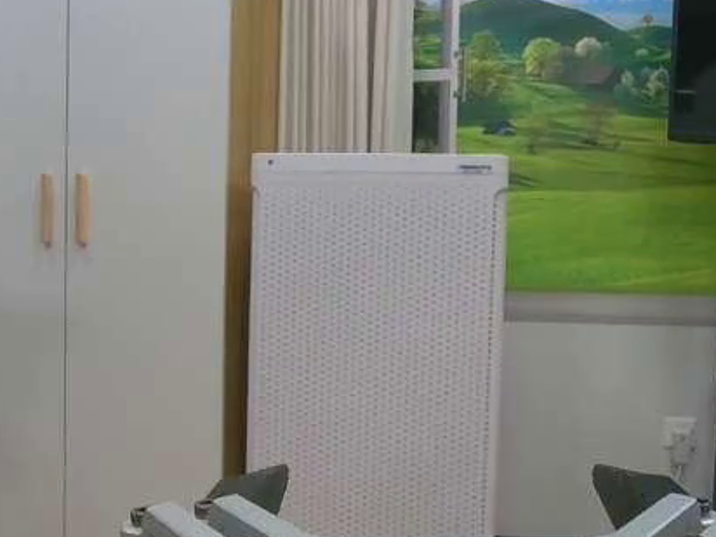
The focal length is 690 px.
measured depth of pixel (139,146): 1.6 metres
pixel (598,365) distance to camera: 1.9 metres
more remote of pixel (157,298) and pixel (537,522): pixel (537,522)
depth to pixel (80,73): 1.6 metres
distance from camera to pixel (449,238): 1.4 metres
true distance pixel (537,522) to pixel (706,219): 1.0 metres
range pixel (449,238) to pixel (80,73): 0.9 metres
